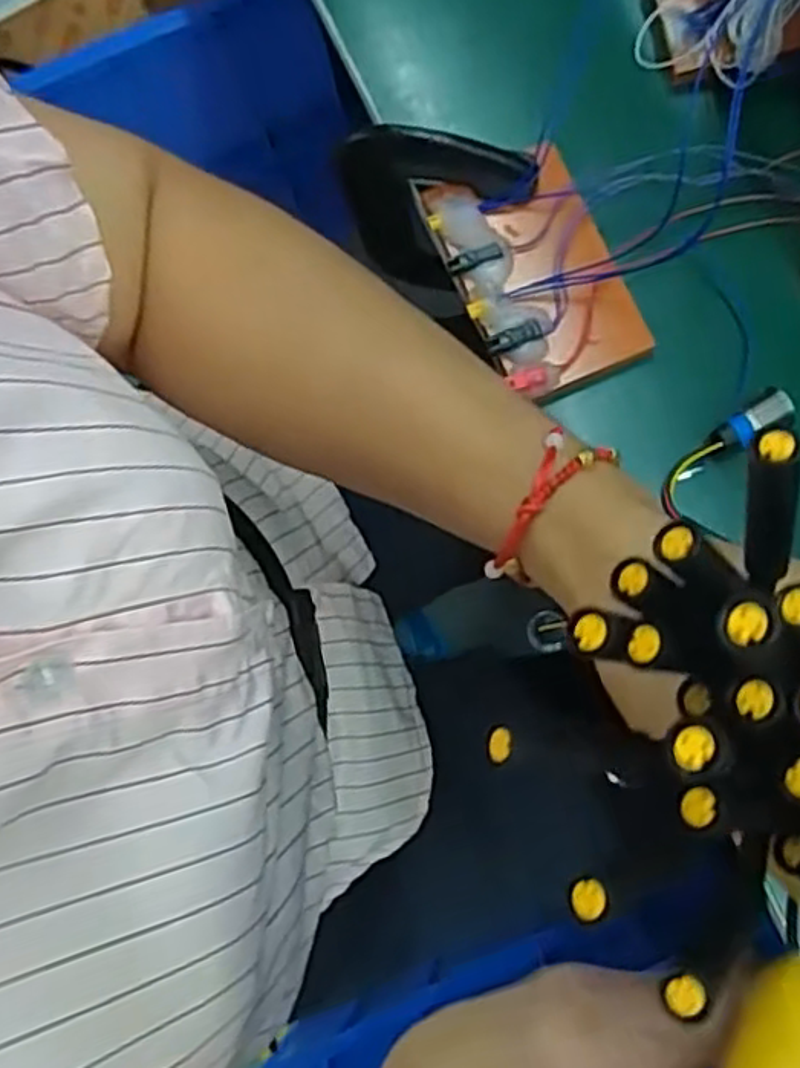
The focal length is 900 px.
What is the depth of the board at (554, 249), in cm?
43.5
